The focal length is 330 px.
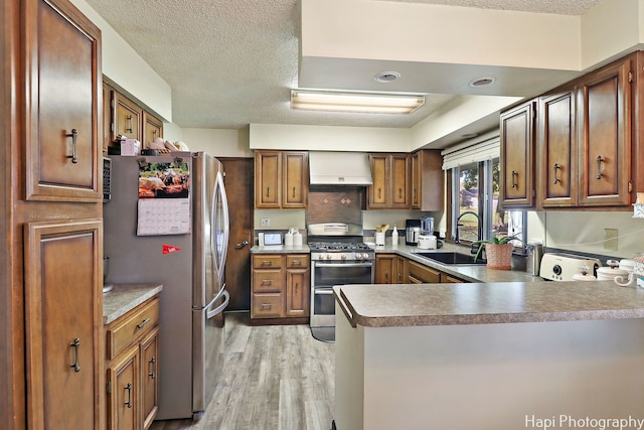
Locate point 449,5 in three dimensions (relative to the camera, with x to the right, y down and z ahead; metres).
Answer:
(0.65, -1.06, 1.68)

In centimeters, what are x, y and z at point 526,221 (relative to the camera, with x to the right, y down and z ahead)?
(164, 5, 265)

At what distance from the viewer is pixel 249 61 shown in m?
2.34

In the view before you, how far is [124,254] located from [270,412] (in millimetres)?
1371

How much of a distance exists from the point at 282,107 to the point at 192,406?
2635mm

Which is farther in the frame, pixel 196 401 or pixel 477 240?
pixel 477 240

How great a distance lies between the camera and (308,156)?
162 inches

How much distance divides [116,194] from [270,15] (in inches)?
53.5

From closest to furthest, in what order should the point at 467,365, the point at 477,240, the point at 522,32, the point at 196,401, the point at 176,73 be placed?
1. the point at 467,365
2. the point at 522,32
3. the point at 196,401
4. the point at 176,73
5. the point at 477,240

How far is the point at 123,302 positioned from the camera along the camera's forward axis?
5.33 feet

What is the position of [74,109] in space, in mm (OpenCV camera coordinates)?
(-812, -347, 1090)

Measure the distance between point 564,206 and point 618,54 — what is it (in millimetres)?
782

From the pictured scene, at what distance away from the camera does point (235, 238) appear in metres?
4.40

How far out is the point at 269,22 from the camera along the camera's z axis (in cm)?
186

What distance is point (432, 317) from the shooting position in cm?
115

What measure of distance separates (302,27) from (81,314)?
5.00 feet

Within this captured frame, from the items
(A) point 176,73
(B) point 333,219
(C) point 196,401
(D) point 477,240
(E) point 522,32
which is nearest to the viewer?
(E) point 522,32

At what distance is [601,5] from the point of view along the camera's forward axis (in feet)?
5.39

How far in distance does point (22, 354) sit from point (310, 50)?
1.56 m

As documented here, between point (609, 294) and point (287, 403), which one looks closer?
point (609, 294)

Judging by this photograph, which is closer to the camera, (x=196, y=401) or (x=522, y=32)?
(x=522, y=32)

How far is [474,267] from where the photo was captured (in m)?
2.66

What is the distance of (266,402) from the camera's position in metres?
2.29
